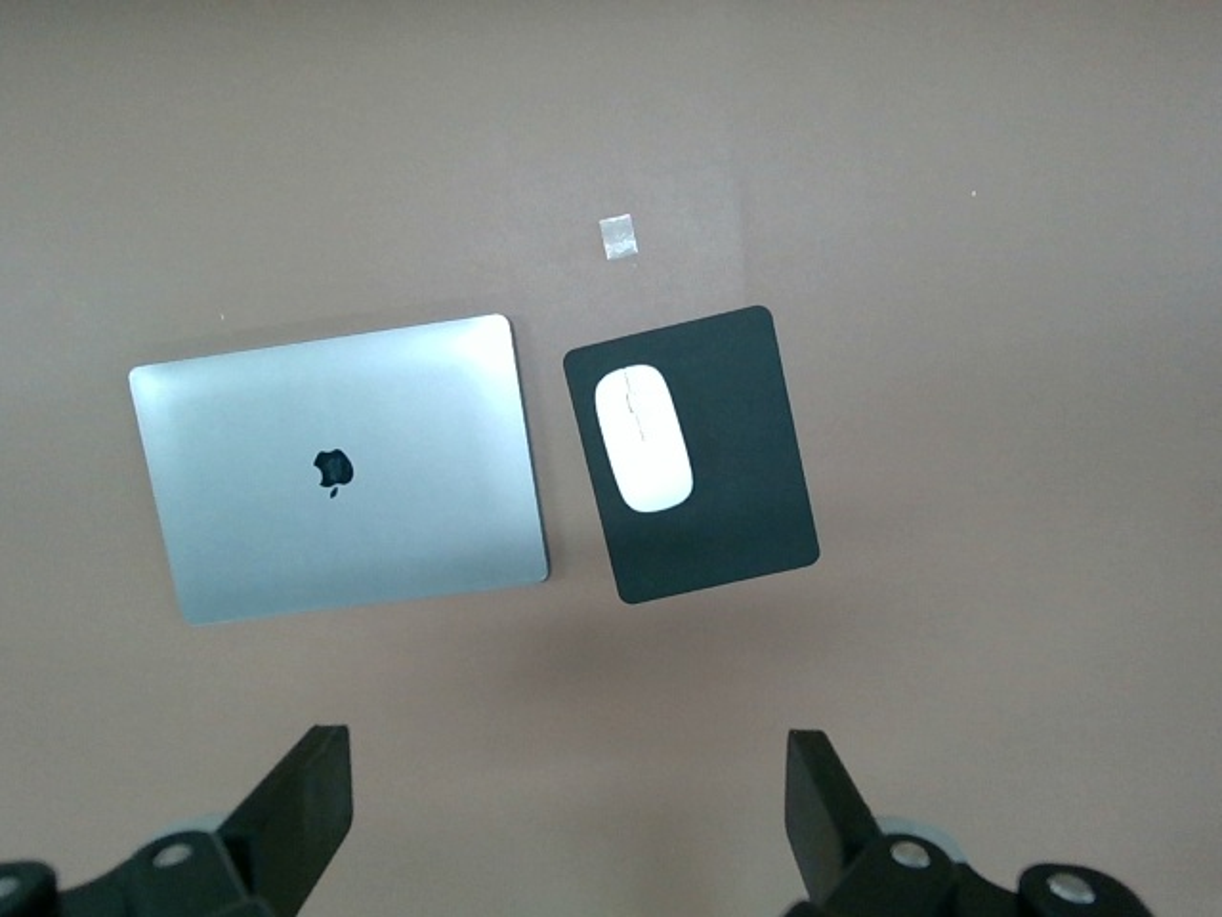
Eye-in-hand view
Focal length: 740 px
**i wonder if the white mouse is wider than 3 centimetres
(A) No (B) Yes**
B

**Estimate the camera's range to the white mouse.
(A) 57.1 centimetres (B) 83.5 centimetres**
A

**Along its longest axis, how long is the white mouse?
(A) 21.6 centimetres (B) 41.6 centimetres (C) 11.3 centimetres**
C

